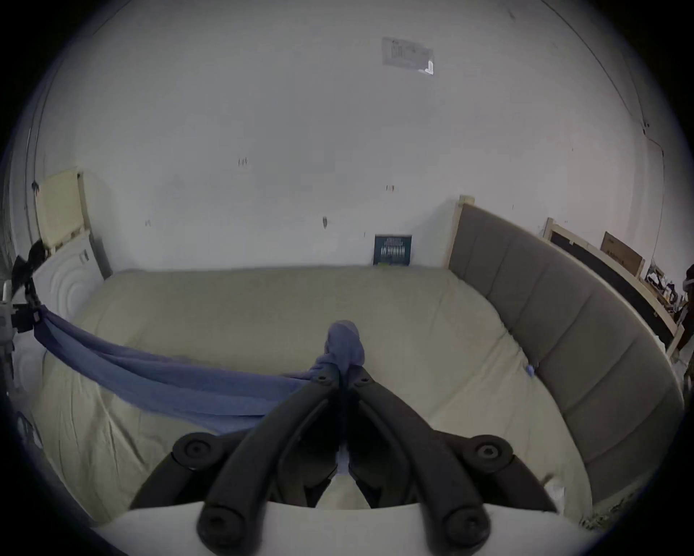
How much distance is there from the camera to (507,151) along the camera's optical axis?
2.232 feet

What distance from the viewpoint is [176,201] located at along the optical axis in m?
0.70

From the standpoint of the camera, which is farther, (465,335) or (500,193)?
(500,193)

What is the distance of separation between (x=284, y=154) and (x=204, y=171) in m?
0.37

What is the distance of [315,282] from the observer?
2.481ft

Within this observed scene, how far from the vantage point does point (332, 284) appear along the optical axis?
2.452 ft

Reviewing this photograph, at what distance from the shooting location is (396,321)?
56.7 centimetres

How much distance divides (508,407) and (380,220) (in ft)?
2.60

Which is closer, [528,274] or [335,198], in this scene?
[528,274]

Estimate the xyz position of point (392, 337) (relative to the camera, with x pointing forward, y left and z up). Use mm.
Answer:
(514, -119, -153)

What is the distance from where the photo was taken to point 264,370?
41.6 centimetres

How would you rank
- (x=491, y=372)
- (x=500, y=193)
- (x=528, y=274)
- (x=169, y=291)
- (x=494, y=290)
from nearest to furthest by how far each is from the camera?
(x=491, y=372) → (x=528, y=274) → (x=494, y=290) → (x=169, y=291) → (x=500, y=193)

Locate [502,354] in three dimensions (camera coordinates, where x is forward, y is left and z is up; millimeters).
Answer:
(404, -398, -195)

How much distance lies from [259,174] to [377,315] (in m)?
0.69

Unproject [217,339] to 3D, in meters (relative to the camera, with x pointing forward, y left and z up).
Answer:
(0.478, 0.357, -0.168)

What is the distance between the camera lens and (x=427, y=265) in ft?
3.19

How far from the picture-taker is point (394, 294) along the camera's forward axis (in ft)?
2.27

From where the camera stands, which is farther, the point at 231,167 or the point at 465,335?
the point at 231,167

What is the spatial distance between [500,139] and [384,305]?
38.27 inches

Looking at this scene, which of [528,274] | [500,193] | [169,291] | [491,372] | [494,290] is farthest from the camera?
[500,193]

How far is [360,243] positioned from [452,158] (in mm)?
567

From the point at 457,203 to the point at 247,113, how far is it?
0.97 meters

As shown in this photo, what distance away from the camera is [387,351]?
0.47 metres
